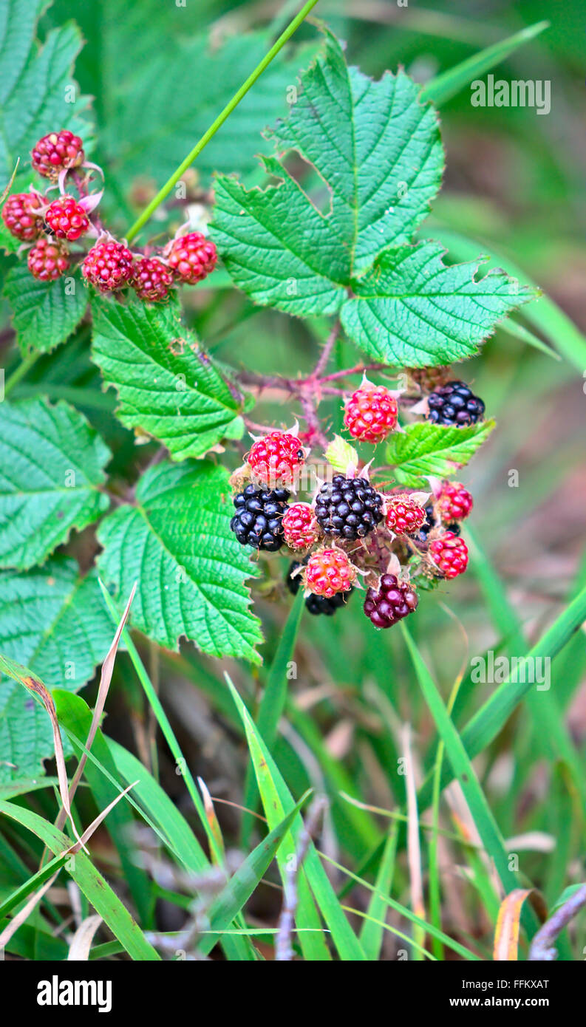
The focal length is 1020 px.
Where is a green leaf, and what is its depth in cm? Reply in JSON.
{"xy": [359, 222], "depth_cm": 27.1}
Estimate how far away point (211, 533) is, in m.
0.26
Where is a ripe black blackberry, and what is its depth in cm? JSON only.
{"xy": [348, 507], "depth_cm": 22.4}
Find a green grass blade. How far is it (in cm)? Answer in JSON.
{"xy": [176, 751], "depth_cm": 24.7}
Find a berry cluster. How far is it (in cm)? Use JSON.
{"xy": [349, 524], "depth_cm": 22.5}
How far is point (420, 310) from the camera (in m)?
0.26
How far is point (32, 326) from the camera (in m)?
0.28
